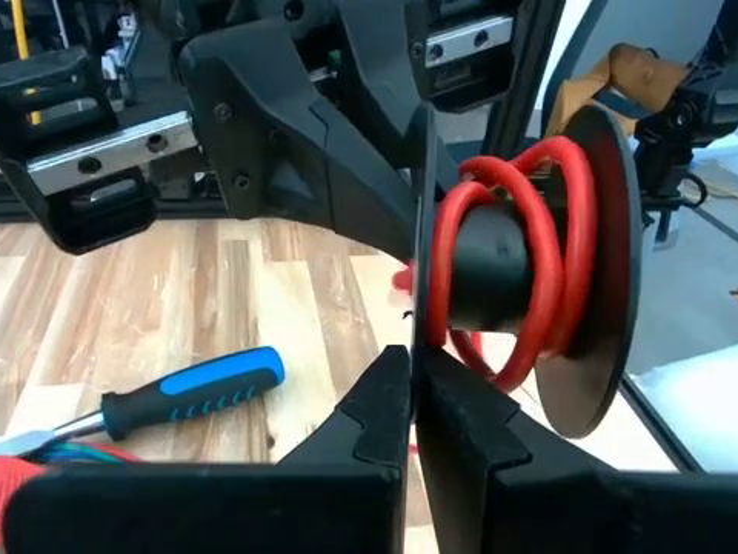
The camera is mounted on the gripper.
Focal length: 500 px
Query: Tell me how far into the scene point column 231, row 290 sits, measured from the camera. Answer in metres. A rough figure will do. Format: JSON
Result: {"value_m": 0.45}
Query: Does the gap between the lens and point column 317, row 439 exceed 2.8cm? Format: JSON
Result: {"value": true}
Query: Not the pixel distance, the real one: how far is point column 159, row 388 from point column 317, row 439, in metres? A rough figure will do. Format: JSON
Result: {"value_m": 0.29}
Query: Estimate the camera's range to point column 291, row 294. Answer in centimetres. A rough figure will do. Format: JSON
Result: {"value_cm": 46}
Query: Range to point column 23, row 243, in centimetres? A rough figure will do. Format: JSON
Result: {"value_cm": 47}
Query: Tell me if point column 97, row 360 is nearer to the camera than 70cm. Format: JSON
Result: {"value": true}
